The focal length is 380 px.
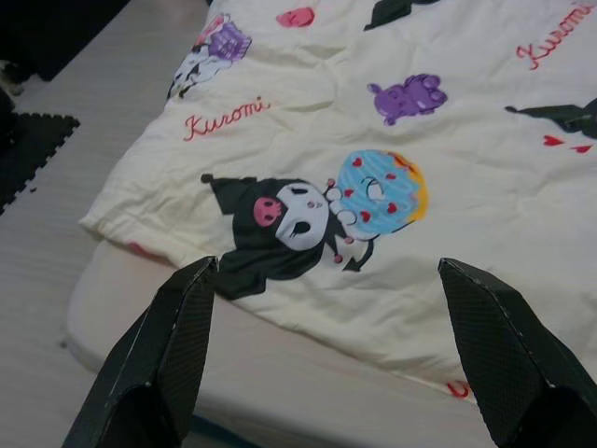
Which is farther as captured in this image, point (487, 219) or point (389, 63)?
point (389, 63)

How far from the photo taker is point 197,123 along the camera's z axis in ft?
1.94

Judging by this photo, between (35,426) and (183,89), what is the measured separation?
755mm

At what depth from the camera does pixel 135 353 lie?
0.07 m

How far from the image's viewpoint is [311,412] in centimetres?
39.4

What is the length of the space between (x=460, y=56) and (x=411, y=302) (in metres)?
0.41

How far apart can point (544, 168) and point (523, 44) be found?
239mm

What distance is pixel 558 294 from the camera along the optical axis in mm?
351

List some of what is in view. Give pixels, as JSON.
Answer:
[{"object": "dark mat", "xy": [28, 148]}]

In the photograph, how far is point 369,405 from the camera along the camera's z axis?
38.7 centimetres

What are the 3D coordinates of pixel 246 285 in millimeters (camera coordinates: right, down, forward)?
(-65, 73, 462)

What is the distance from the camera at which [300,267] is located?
1.467ft

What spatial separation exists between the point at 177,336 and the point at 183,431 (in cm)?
1.9

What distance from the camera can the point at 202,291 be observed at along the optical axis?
0.10 metres

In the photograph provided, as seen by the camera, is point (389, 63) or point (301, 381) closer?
point (301, 381)

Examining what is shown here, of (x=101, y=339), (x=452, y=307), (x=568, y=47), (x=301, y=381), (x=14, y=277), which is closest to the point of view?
(x=452, y=307)

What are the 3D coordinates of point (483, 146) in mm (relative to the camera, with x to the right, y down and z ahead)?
(234, -100, 490)

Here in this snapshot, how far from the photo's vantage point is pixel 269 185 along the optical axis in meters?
0.50
